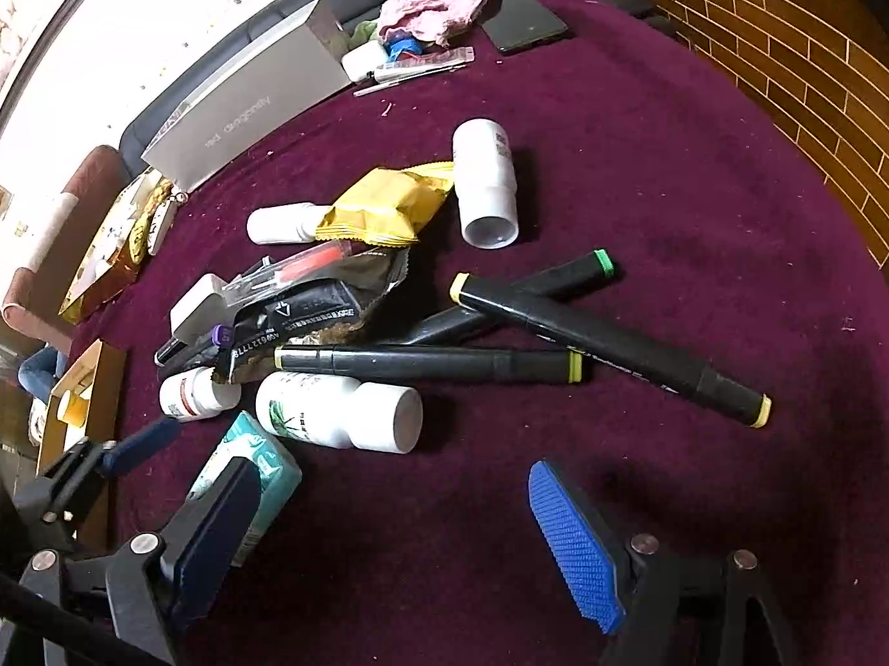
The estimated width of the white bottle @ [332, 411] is 0.032 metres.
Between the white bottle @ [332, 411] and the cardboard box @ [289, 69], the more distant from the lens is the cardboard box.
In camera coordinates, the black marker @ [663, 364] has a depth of 0.120 metres.
